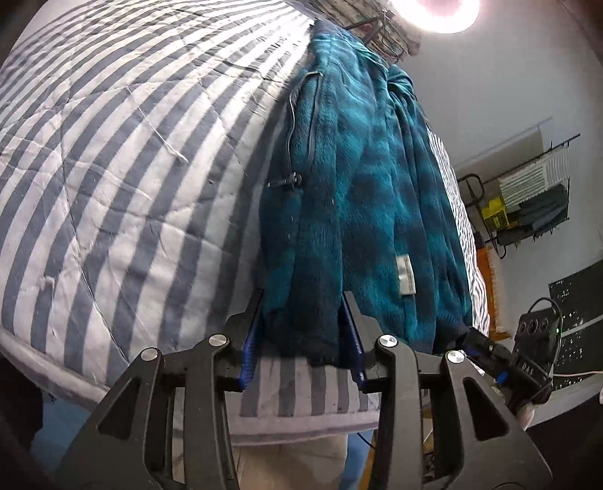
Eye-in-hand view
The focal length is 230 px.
The range from the camera to point (141, 104) is 4.2 in.
Point (357, 159) lies at a distance from point (141, 104) of about 6.6 in.
A straight line from point (282, 274) to point (233, 346) would be 1.7 in long.
Of point (357, 159) and point (282, 274), the one in front from the camera's view is point (282, 274).
From where the picture was taken, point (233, 346) is about 2.8 in away.
Between point (312, 315) and point (501, 230), the lens is nearest to point (312, 315).
The camera is separated from point (352, 152) by 6.6 in.
Going straight from point (352, 152) to point (501, 230) covers 116.1 in.
